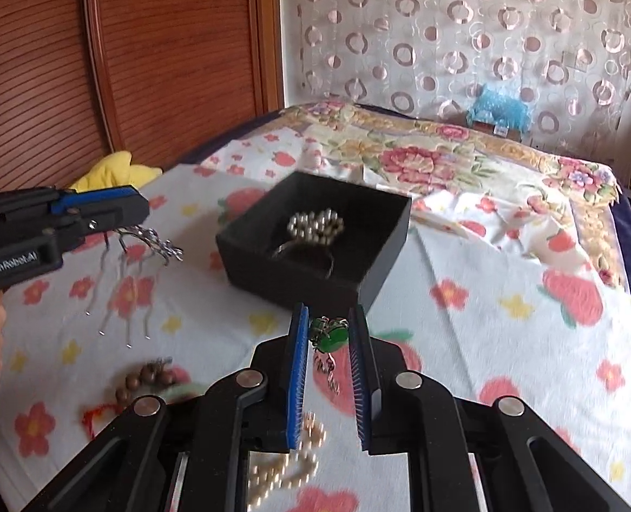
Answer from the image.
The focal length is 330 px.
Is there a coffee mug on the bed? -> No, there is no coffee mug on the bed.
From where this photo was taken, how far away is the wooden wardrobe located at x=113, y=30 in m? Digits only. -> 0.632
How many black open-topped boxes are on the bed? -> There is one black open-topped box on the bed.
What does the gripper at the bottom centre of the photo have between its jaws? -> It has a small piece of jewellery with a green part and a dangling silver piece.
